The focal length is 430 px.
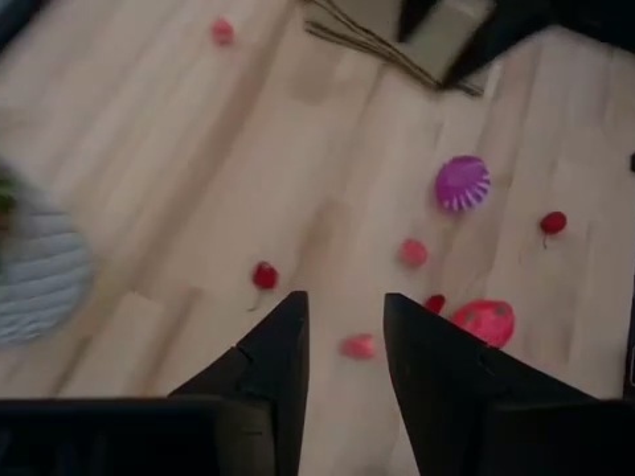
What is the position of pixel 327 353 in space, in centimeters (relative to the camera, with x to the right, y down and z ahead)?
(0.9, 10.5, 38.9)

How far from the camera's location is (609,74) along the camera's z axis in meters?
0.572

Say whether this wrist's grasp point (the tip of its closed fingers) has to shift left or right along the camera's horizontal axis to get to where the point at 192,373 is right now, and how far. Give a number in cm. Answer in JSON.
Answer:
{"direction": "left", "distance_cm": 11.6}

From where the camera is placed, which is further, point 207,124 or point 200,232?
point 207,124

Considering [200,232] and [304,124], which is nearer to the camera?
[200,232]

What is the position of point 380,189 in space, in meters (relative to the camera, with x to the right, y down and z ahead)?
(0.066, -0.051, 0.459)

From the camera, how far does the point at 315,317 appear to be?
0.399 meters

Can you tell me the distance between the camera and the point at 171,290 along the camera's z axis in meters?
0.390

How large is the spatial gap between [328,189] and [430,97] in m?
0.182

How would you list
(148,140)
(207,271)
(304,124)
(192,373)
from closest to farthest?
(192,373) < (207,271) < (148,140) < (304,124)

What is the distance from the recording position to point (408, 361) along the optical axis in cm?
8.7

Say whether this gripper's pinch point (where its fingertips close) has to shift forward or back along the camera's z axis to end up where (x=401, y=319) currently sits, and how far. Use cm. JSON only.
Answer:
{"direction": "back", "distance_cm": 2.0}

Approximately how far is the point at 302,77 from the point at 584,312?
39.7cm

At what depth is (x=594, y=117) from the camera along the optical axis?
1.774ft

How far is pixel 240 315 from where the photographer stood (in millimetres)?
391

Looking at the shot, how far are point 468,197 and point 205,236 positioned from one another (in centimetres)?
26.1

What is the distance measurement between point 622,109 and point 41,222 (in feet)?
2.152

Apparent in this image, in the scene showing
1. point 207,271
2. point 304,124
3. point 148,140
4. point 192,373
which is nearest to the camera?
point 192,373

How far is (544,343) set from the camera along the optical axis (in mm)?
421

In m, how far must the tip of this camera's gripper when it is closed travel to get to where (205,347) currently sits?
0.297

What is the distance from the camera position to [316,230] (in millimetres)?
432

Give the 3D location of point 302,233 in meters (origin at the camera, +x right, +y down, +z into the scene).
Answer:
(-0.016, -0.005, 0.429)

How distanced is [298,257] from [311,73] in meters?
0.229

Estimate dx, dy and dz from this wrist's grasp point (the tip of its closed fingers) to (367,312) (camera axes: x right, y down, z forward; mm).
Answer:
(39, 51, 299)

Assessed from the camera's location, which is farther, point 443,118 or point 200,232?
point 443,118

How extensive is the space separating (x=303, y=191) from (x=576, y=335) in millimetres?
310

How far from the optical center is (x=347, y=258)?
42.5 cm
